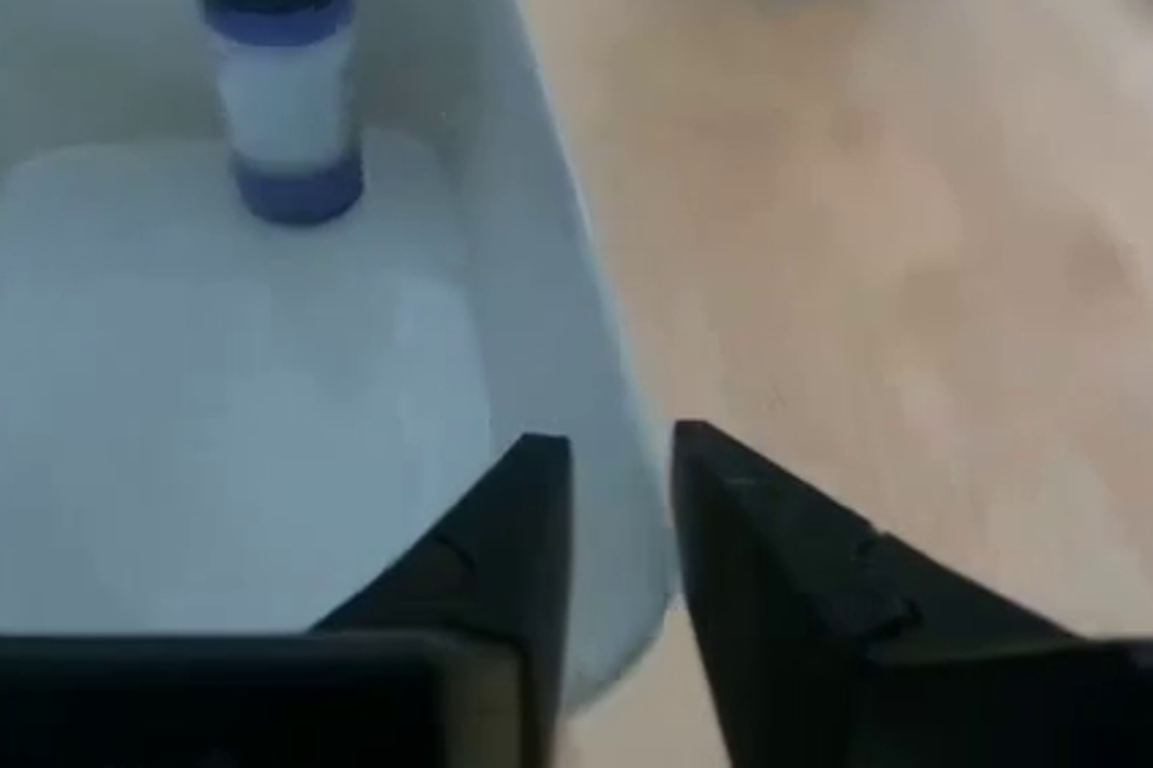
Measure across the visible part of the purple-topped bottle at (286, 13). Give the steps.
Real span: about 3.0 cm
Endpoints: (206, 18), (351, 10)
Apparent span = sqrt((351 - 206)^2 + (18 - 10)^2) = 145 px
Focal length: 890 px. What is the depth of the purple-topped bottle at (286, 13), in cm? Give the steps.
Distance = focal length * real span / apparent span = 890 * 3.0 / 145 = 18.4 cm
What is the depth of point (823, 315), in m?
0.245
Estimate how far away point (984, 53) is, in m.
0.334
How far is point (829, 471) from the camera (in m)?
0.215
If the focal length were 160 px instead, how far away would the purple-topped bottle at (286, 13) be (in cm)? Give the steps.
Distance = focal length * real span / apparent span = 160 * 3.0 / 145 = 3.3 cm
